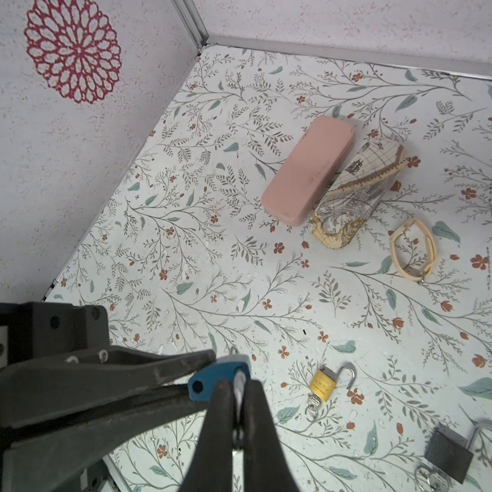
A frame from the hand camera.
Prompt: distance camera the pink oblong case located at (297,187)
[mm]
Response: 397 millimetres

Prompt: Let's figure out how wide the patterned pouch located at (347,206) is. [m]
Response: 0.059 metres

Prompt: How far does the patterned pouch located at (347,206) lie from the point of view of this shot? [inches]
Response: 14.0 inches

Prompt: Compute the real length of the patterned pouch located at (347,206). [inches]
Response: 6.2 inches

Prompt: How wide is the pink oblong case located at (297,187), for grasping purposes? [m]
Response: 0.071 metres

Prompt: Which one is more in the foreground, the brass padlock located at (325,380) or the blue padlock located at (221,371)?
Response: The blue padlock

